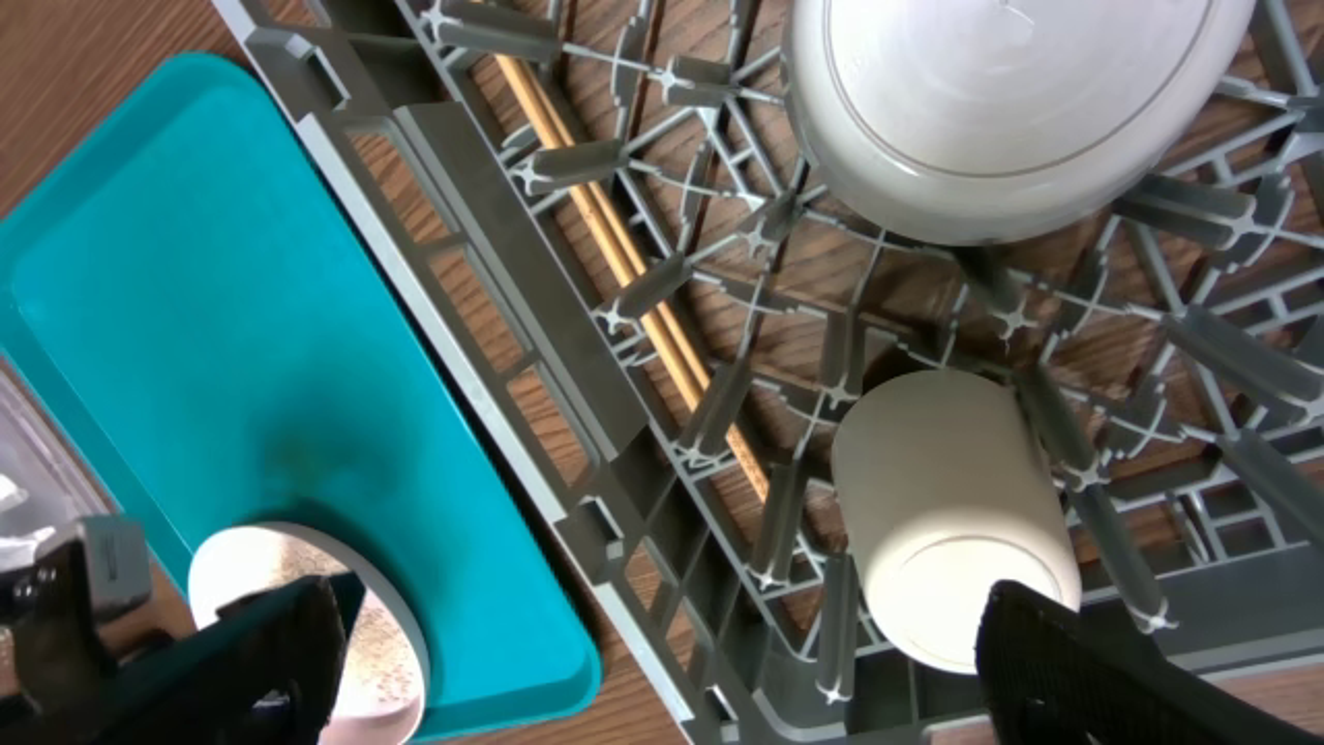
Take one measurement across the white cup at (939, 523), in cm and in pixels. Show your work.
Physical size ≈ 6.2 cm
Edges: (850, 553), (1052, 486)
Apparent size = √((1052 - 850)² + (553 - 486)²) = 213 px
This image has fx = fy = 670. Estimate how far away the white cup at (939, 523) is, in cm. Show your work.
Distance = focal length · physical size / apparent size = 670 · 6.2 / 213 = 19.5 cm
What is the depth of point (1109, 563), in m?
0.221
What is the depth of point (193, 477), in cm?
44.7
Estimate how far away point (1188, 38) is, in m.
0.143
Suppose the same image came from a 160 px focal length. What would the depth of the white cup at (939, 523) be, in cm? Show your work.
Distance = focal length · physical size / apparent size = 160 · 6.2 / 213 = 4.7 cm
